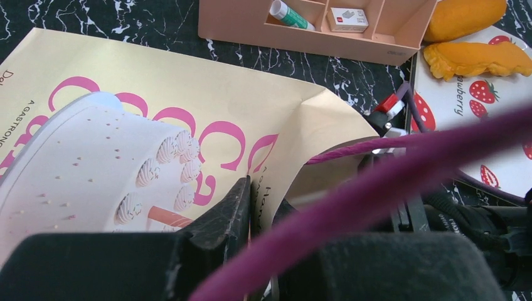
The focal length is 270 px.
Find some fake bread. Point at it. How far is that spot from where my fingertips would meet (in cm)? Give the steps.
Where the fingertips would meet: pixel (257, 187), depth ≈ 14.9 cm
Fake bread: pixel (464, 59), depth ≈ 42.8 cm
Forward = object depth - fingertip depth = 42.8 - 14.9 = 27.9 cm
Right of the fingertips ≈ 32.7 cm
Down from the fingertips ≈ -16.9 cm
Straight-line distance = √(forward² + right² + down²) = √(27.9² + 32.7² + (-16.9)²) = 46.2 cm
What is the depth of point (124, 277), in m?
0.031
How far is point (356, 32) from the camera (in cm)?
39.9
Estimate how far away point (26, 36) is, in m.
0.306
